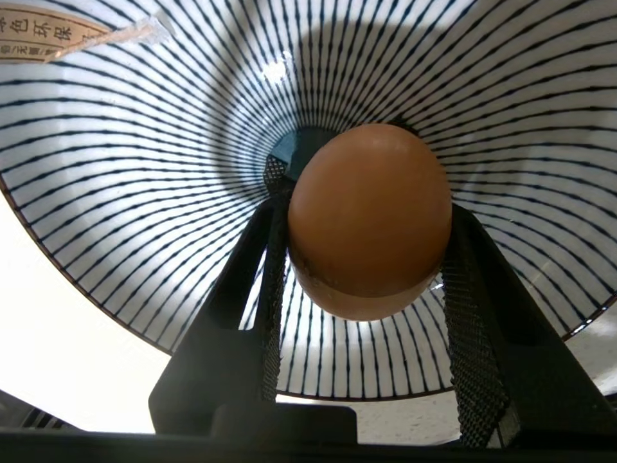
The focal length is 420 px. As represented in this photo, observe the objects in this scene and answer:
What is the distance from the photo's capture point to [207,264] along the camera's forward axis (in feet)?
0.518

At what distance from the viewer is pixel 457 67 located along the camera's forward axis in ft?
0.357

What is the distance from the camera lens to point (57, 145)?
0.127m

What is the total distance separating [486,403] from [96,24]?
129 mm

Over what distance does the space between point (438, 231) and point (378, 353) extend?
2.97 inches

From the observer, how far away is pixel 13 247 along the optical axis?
18.5 cm

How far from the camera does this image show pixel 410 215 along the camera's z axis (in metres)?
0.100

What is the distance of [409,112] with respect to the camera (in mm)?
119

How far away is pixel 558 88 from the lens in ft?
0.344

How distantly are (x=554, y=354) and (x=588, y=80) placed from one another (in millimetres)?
70

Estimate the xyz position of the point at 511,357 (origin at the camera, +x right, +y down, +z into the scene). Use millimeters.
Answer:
(37, 23, 74)

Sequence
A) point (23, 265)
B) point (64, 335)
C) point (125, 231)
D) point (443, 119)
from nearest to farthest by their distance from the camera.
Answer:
1. point (443, 119)
2. point (125, 231)
3. point (23, 265)
4. point (64, 335)

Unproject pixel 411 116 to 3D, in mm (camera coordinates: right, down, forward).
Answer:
(30, -34, 120)

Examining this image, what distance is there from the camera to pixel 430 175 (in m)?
0.103

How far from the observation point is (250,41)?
0.371 feet

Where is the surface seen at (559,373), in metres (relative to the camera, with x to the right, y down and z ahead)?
(0.045, 0.025, 0.071)

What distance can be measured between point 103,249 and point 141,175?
30 mm

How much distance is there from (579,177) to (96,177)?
0.147 meters

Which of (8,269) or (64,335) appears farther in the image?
(64,335)

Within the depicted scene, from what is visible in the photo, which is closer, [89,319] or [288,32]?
[288,32]

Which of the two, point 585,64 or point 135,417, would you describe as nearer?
point 585,64

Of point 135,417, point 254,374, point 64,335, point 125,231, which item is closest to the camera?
point 254,374
